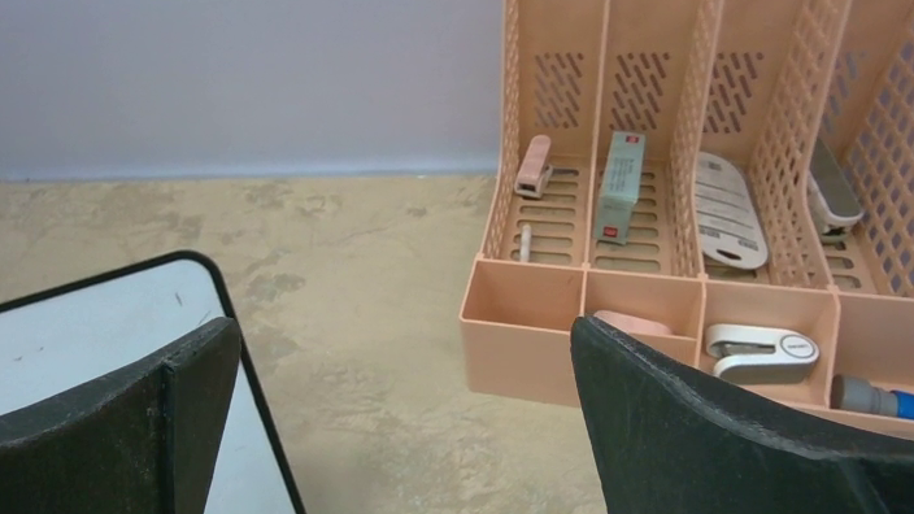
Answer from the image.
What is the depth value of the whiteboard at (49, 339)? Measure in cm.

30.8 centimeters

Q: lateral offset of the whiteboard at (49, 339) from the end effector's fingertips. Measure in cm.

left by 19.7 centimeters

